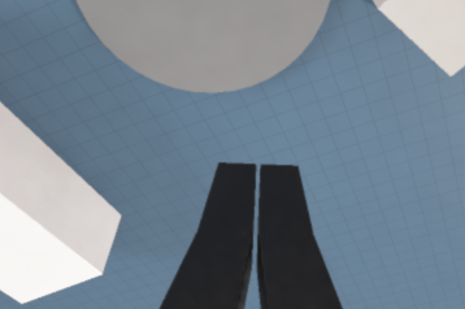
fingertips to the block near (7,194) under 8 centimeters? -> No
